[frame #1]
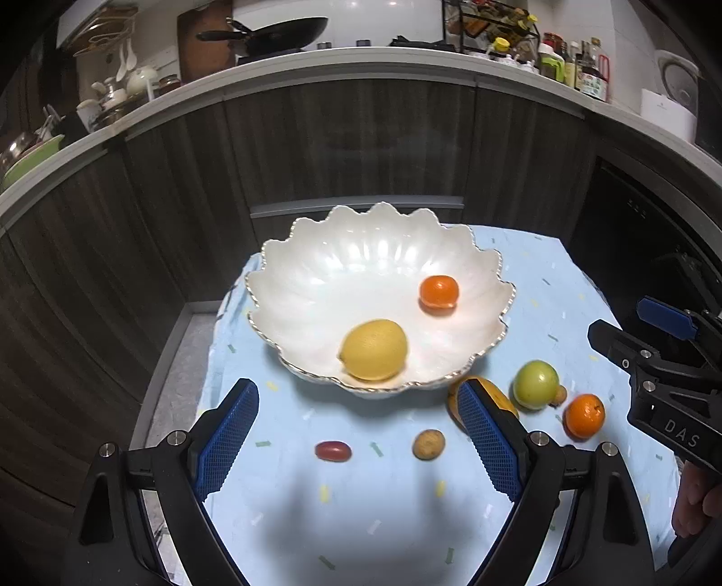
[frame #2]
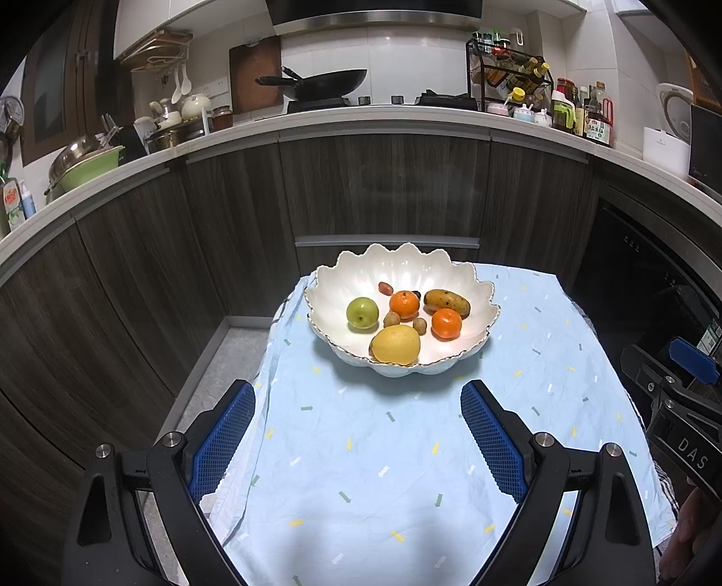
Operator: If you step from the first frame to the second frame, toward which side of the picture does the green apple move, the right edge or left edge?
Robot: left edge
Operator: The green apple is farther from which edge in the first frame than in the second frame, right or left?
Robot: left
